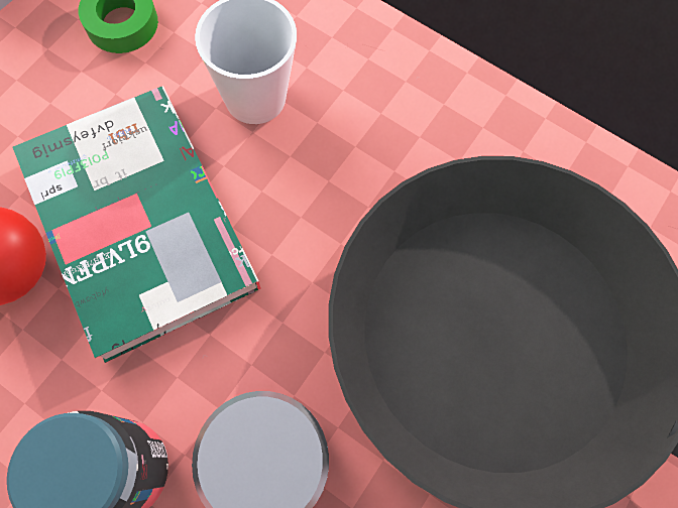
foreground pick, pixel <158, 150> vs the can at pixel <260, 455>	The can at pixel <260, 455>
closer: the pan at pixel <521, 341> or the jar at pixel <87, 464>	The jar
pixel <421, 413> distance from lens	0.43 meters
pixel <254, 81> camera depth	0.42 meters
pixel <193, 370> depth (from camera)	0.43 meters
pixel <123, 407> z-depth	0.42 meters
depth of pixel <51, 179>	0.45 meters
